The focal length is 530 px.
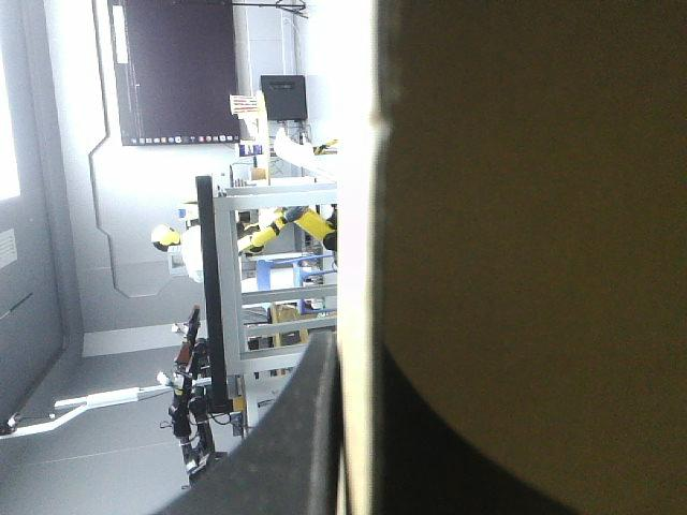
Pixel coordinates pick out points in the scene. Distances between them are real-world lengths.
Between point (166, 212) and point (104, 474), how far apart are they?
269.3cm

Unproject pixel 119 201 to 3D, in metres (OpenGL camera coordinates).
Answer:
(-2.378, 0.324, -5.787)

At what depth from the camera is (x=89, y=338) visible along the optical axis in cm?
593.6

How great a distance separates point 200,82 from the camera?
5.682 m

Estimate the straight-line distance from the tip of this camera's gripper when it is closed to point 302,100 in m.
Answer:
5.976

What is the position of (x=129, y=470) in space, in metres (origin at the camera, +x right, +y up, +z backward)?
(-1.709, -1.956, -4.370)

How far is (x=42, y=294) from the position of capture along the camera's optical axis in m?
5.364

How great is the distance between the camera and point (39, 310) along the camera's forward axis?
526.7 centimetres

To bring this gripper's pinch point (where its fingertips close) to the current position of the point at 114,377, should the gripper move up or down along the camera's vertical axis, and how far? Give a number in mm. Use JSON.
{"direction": "down", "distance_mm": 1479}

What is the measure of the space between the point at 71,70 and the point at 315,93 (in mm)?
2498

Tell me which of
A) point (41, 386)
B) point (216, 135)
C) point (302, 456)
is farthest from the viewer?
point (216, 135)

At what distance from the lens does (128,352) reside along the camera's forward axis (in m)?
5.894

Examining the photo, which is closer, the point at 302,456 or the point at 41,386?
the point at 302,456

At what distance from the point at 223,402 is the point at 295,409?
2.010 meters

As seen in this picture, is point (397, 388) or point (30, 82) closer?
point (397, 388)

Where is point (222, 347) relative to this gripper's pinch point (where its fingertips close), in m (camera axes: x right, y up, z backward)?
(-0.426, -0.393, -1.821)

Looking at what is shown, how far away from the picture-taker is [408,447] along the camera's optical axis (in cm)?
7.2

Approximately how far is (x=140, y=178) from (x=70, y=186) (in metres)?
0.698

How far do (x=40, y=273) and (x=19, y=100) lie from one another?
5.582 feet

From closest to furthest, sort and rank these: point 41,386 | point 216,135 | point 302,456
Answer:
1. point 302,456
2. point 41,386
3. point 216,135

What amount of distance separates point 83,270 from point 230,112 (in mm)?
2368

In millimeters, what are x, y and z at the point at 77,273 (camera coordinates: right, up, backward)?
(-2850, -460, -5838)

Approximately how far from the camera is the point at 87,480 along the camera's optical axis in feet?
14.022

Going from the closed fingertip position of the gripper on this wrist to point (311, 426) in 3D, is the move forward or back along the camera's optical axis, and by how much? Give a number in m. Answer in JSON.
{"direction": "back", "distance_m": 0.041}

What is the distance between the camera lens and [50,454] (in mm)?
4483

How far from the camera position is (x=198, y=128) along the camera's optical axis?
5758 millimetres

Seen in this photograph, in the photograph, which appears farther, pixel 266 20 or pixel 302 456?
pixel 266 20
